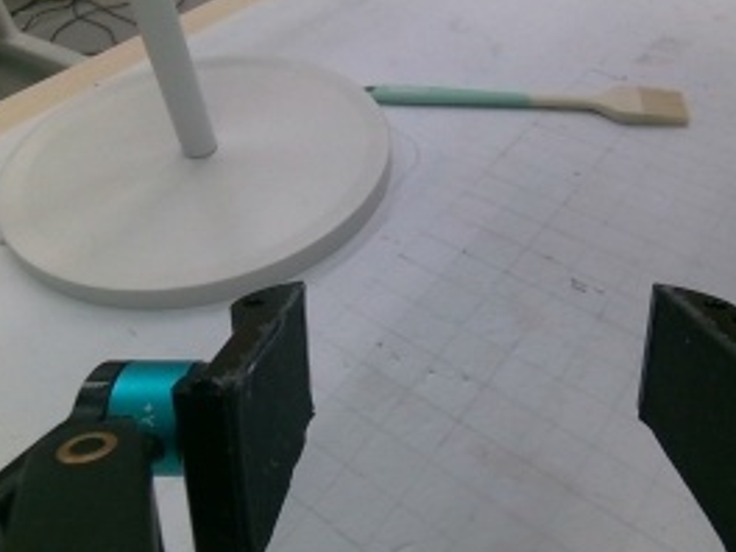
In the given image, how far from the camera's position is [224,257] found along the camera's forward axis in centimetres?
28.3

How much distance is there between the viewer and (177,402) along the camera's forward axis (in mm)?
75

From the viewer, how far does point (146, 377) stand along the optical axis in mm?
85

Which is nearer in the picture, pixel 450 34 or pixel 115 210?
pixel 115 210

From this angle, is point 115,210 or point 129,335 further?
point 115,210

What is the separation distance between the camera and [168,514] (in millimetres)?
215

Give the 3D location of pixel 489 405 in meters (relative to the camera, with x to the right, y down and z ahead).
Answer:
(0.048, 0.051, 0.232)

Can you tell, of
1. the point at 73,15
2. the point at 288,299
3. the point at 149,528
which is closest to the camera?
the point at 149,528

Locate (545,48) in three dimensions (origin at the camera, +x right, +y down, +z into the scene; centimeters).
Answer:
(12.4, -15.9, 41.9)

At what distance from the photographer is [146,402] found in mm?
82

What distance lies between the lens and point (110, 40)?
1.83 m

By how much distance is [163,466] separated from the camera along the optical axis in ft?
0.26

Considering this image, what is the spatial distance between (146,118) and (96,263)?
11.8 centimetres

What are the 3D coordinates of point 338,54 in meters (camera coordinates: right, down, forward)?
(-0.019, -0.154, 0.430)

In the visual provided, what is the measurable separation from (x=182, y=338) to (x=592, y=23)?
37.0cm

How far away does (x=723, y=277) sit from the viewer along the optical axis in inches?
10.53

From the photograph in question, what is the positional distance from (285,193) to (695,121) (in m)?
0.25

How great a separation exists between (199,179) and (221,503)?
0.27 m

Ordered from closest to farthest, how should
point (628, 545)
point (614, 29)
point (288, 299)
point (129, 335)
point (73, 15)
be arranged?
point (288, 299), point (628, 545), point (129, 335), point (614, 29), point (73, 15)

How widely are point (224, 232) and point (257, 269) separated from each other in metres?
0.03

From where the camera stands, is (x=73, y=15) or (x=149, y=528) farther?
(x=73, y=15)

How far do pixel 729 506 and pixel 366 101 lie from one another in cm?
32.1

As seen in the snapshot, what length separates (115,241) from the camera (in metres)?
0.30
